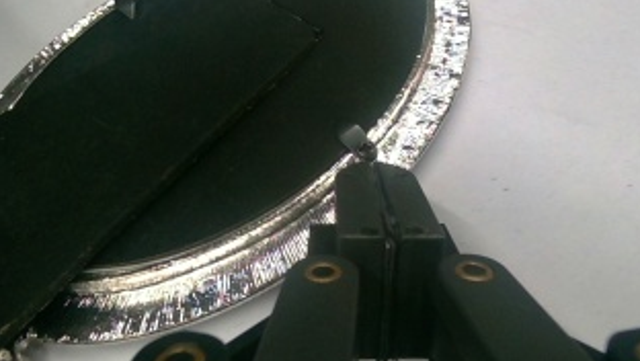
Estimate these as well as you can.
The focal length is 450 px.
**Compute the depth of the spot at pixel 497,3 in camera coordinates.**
149mm

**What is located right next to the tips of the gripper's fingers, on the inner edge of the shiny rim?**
A small clip

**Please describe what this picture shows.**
A black gripper reaches towards the edge of a rounded object with a shiny silver rim and a dark back, which appears to be the reverse of a picture frame.

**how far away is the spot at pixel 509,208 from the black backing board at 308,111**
57mm

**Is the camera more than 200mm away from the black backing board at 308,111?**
no

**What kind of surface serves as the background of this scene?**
A plain white surface

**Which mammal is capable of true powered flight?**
The bat

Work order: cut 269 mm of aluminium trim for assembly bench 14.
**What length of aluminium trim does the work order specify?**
269 mm

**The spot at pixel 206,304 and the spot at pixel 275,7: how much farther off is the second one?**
55mm

